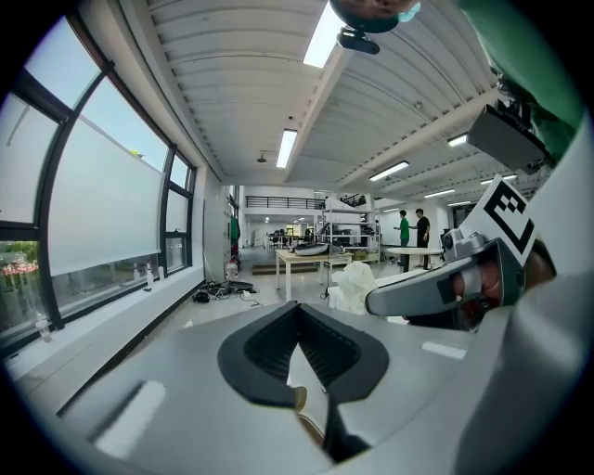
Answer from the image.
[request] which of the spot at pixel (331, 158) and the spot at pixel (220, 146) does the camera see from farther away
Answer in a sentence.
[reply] The spot at pixel (331, 158) lies farther out.
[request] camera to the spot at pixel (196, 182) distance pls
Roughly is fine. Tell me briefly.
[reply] 2.6 meters, roughly.
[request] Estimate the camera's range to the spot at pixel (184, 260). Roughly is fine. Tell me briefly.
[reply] Somewhere near 2.4 meters.
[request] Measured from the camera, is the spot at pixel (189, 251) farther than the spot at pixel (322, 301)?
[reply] yes
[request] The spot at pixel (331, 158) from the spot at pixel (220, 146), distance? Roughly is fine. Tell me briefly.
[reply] roughly 2.5 meters
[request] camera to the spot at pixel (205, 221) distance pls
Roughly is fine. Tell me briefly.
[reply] Depth: 2.7 meters.
